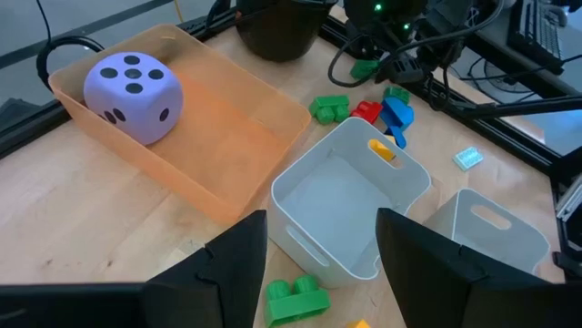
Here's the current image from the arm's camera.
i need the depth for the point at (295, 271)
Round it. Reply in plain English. About 34 cm.
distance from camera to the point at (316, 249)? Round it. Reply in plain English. It's roughly 29 cm from the lens.
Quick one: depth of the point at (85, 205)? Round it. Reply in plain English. 31 cm.
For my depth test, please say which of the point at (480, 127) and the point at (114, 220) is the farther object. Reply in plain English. I'd go with the point at (480, 127).
